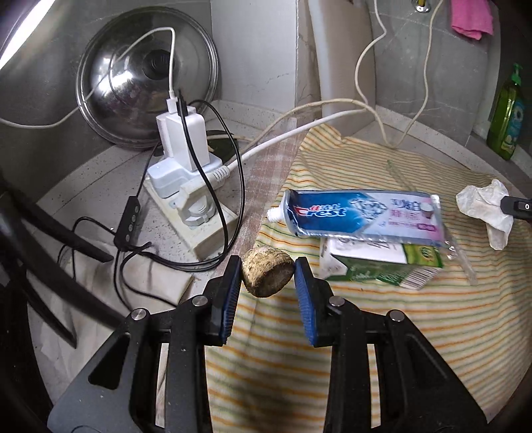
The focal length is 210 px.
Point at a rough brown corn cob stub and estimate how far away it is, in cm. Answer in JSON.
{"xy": [268, 271], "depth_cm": 10.3}
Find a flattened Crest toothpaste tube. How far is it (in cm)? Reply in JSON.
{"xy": [362, 215], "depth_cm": 14.7}
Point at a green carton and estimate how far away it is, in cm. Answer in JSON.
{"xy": [382, 263], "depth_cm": 13.1}
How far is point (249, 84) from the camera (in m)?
0.373
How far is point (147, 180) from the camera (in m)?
0.241
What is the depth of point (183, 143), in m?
0.177
